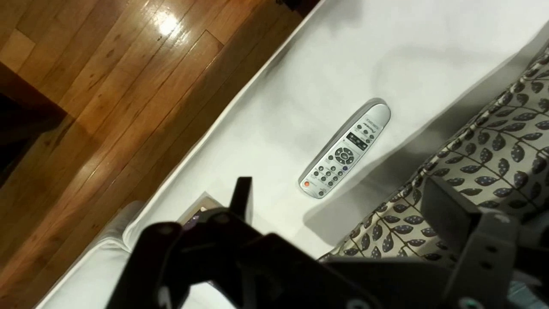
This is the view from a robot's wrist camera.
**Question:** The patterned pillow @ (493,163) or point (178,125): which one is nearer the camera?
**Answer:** The patterned pillow @ (493,163)

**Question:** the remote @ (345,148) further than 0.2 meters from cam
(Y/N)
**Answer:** Y

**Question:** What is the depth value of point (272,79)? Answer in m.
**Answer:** 0.430 meters

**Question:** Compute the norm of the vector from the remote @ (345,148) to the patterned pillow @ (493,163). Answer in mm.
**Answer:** 171 millimeters

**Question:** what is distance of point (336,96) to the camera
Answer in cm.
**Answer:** 43.4 centimeters

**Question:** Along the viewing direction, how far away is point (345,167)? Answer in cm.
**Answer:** 45.1 centimeters

